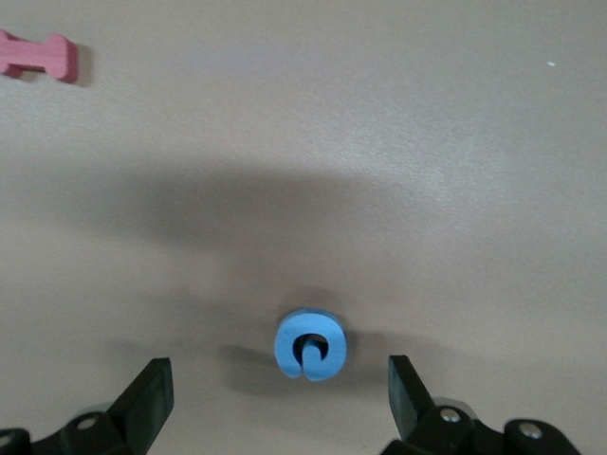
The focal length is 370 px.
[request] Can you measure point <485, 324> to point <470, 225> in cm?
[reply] 4.5
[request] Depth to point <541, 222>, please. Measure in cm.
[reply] 15.4
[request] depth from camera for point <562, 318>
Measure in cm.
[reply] 15.9
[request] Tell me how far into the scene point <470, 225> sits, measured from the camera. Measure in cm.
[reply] 15.5
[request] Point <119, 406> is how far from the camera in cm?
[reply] 11.4
